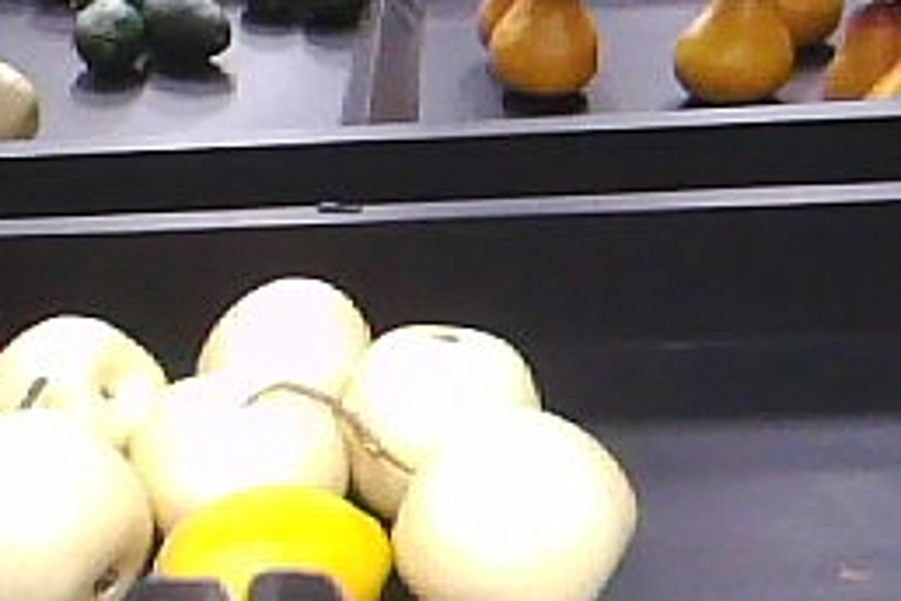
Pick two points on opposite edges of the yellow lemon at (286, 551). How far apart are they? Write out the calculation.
Real span ≈ 8.0 cm
Edges: (162, 548), (392, 555)
Span in pixels = √((392 - 162)² + (555 - 548)²) = 230 px
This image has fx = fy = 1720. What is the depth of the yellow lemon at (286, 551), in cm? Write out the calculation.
Distance from the camera = focal length × real span / span in pixels = 1720 × 8.0 / 230 = 59.8 cm
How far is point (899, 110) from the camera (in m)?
0.900
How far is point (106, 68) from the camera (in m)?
1.300
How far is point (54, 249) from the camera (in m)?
0.827
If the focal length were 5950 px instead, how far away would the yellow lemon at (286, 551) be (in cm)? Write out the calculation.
Distance from the camera = focal length × real span / span in pixels = 5950 × 8.0 / 230 = 207.0 cm
